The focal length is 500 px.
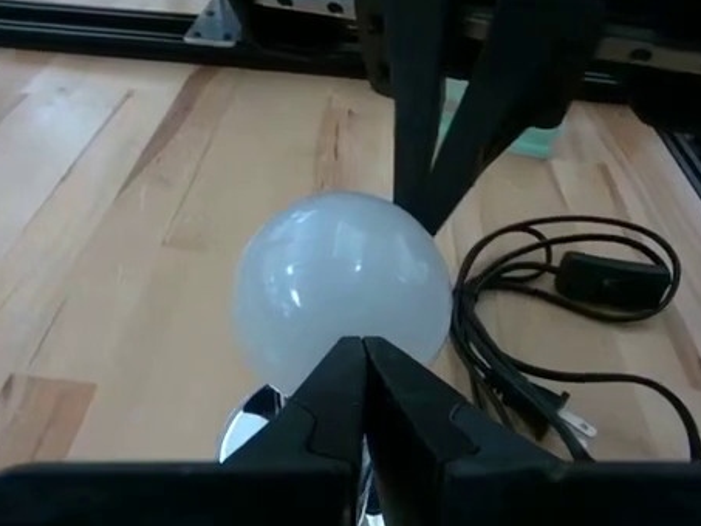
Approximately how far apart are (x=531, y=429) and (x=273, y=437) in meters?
0.22

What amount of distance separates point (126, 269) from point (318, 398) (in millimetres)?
257

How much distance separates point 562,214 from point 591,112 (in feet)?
0.55

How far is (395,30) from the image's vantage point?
15.1 centimetres

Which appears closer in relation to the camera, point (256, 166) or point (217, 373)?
point (217, 373)

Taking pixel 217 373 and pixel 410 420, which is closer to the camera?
pixel 410 420

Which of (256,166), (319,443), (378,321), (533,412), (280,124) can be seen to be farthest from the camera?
(280,124)

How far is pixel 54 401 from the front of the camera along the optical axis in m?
0.23

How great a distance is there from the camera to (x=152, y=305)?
0.28 metres

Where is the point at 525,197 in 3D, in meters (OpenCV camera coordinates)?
(0.129, -0.049, 0.381)

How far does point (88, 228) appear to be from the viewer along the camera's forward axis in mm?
316

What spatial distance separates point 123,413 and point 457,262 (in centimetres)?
21.4

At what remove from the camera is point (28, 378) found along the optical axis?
23.9 centimetres

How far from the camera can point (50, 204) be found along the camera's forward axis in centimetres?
32.7

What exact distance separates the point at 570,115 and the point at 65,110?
44.7 cm

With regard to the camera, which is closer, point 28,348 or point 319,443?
point 319,443

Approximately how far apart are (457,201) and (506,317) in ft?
0.54

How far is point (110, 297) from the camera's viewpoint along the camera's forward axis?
27.9cm

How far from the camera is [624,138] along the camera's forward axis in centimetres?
45.5

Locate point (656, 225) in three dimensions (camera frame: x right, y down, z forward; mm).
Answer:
(219, -27, 373)

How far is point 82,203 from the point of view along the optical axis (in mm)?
331

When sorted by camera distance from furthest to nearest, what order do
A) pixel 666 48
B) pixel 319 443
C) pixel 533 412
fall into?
pixel 533 412 → pixel 666 48 → pixel 319 443

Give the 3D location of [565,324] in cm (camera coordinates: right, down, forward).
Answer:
(12.5, 3.6, 30.0)
